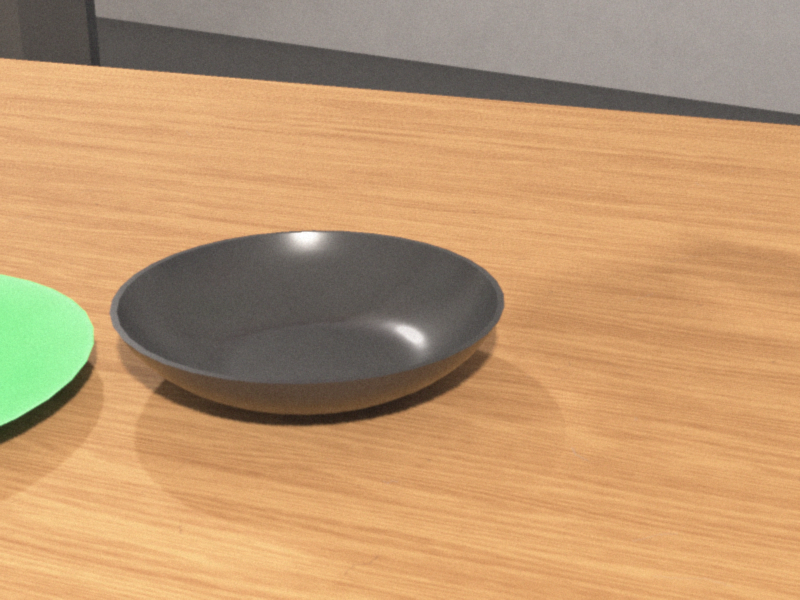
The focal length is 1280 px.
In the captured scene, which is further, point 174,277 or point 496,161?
point 496,161

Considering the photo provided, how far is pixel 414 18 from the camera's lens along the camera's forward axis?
450.8cm

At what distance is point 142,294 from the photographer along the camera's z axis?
57.7cm

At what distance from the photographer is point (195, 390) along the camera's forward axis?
1.654ft

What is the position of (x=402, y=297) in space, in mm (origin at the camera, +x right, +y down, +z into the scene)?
(1, -1, 612)

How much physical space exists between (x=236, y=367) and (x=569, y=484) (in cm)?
16.4

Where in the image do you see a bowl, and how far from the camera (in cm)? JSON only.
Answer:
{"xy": [307, 318], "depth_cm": 61.3}

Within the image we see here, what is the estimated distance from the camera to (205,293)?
1.988ft

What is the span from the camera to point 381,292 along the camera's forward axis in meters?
0.618

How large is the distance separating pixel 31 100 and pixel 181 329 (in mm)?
511

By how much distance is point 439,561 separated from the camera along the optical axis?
0.436m

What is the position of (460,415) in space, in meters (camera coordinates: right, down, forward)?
(0.025, 0.048, 0.532)

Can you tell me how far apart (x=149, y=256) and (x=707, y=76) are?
3.536 m

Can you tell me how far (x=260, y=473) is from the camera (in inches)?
19.26

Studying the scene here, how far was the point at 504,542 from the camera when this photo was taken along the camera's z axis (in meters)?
0.446

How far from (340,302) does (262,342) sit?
0.161 feet

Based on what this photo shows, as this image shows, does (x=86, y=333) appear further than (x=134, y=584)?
Yes
